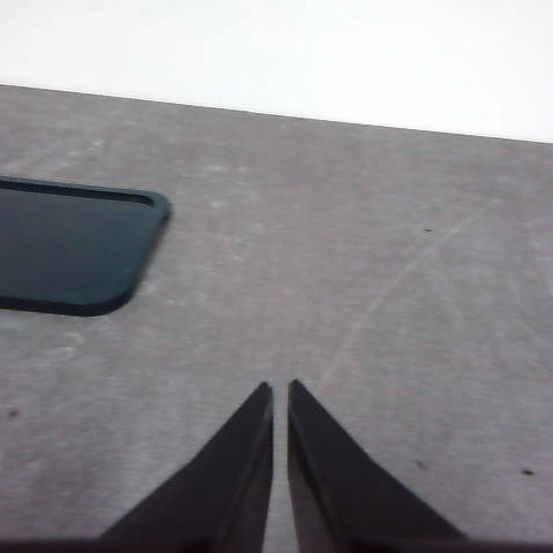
<question>Determine the left-right offset of the black tray @ column 15, row 240 from the fingertips. (Unit: cm) Just the number. Count right as positive.</question>
<answer>-18.4</answer>
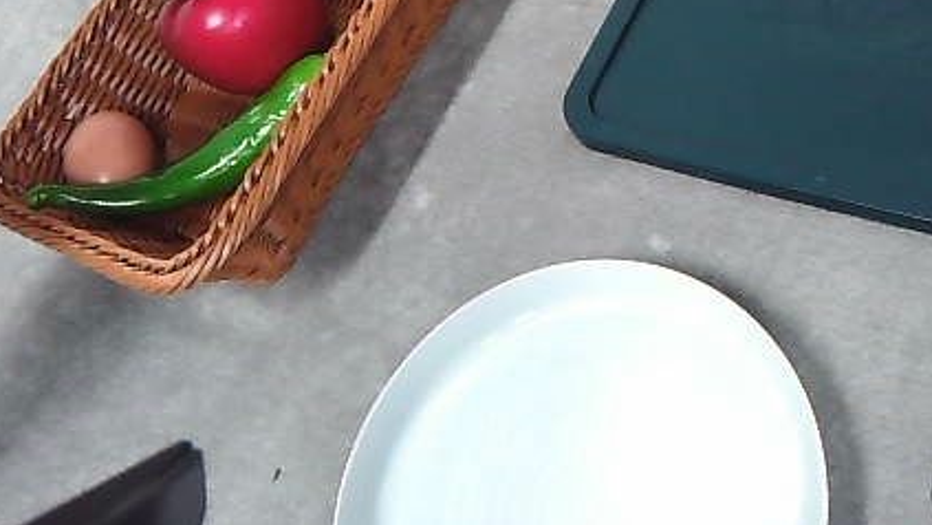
<question>Determine the left-right offset of the green pepper @ column 197, row 162 from the fingertips. (Unit: cm) Just the number. Positive means right.</question>
<answer>-17.6</answer>
